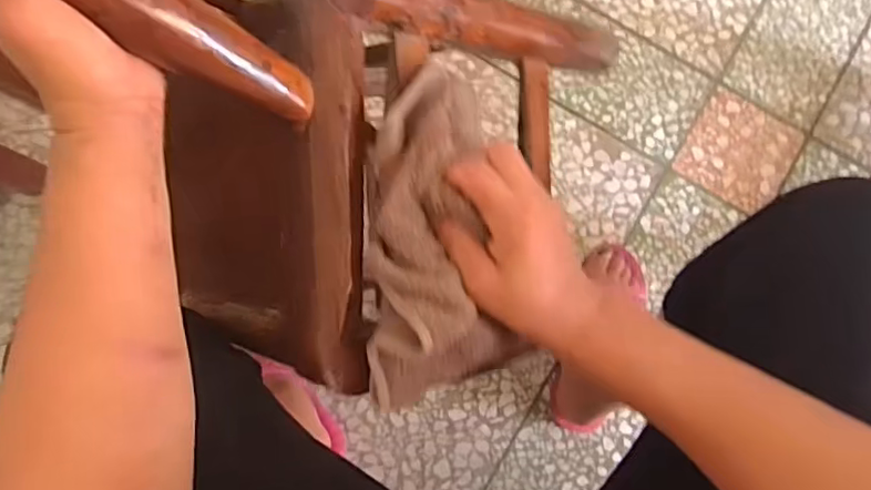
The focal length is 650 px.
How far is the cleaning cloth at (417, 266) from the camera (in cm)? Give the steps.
Edges: (423, 66), (492, 368)
Real span: about 18.5 cm
Apparent span = sqrt((492 - 423)^2 + (368 - 66)^2) = 310 px
Depth = focal length * real span / apparent span = 650 * 18.5 / 310 = 38.8 cm
